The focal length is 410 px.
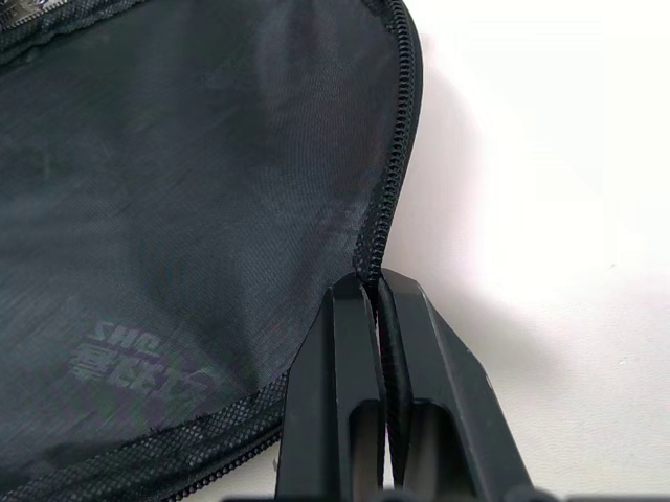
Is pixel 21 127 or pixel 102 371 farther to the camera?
pixel 21 127

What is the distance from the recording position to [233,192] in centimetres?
12.4

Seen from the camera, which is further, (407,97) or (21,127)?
(21,127)

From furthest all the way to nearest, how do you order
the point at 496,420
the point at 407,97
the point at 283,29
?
1. the point at 283,29
2. the point at 407,97
3. the point at 496,420

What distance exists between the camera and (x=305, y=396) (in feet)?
0.205

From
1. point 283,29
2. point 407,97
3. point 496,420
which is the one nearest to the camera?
point 496,420

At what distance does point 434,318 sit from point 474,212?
2.15 inches

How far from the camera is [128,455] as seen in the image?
0.093 meters

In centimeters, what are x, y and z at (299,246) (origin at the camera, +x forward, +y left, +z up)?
(10.8, 0.8, 0.1)

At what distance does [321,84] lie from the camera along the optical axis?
0.126 metres

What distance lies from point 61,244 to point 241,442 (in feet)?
0.311

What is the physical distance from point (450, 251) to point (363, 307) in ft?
0.166

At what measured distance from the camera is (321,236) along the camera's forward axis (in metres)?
0.106

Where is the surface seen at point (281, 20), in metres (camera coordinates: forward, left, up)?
(0.144, 0.017, 0.081)

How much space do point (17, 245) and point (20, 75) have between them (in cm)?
9.1

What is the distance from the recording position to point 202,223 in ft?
0.401

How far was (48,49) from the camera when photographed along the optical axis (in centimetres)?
18.3

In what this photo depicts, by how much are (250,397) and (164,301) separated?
0.041 meters

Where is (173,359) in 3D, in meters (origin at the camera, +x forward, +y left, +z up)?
(0.107, 0.041, -0.028)

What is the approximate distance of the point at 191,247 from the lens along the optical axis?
120mm

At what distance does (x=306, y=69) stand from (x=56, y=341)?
0.111 m

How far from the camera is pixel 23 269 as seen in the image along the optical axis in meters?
0.132

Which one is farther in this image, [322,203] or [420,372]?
[322,203]
